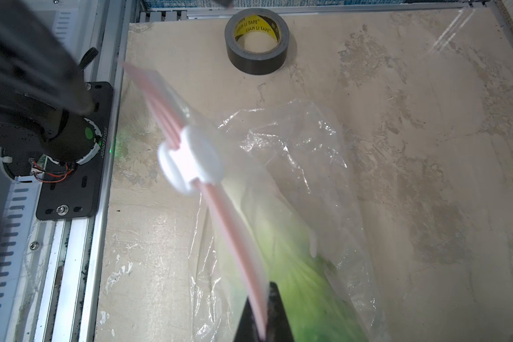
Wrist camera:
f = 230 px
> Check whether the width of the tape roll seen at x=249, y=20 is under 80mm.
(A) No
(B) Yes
(A) No
